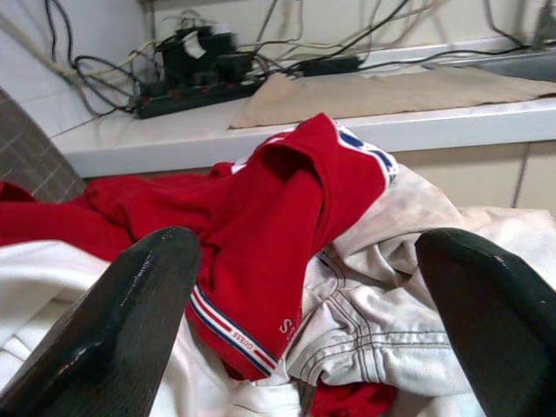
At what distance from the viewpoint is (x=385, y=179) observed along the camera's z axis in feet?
0.886

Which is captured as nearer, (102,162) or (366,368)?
(366,368)

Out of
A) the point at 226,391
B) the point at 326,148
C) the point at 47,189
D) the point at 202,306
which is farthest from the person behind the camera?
the point at 47,189

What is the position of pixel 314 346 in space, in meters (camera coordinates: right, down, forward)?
(0.020, 0.080, 0.208)

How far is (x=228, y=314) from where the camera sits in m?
0.168

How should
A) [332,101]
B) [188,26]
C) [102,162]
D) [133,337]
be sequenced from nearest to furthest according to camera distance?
[133,337] → [102,162] → [332,101] → [188,26]

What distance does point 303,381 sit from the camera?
212 millimetres

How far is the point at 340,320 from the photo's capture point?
0.696 feet

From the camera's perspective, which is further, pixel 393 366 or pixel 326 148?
pixel 326 148

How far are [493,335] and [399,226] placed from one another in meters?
0.179

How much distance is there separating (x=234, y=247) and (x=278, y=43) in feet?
2.501

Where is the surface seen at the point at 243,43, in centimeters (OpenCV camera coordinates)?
(-8.6, -39.2, 83.6)

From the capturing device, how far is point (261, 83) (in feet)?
2.187

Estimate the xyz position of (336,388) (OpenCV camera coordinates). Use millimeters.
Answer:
(32, 103, 203)

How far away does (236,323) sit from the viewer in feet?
0.551

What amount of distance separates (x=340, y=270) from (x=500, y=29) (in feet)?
2.823

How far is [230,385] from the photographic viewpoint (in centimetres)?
19.2

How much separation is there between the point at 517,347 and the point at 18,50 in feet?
1.938

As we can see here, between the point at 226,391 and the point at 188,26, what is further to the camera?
the point at 188,26

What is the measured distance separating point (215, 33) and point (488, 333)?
32.77 inches

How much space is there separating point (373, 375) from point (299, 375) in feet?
0.143

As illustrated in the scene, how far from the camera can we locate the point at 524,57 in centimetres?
74.8

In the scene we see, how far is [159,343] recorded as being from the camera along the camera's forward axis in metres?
0.076
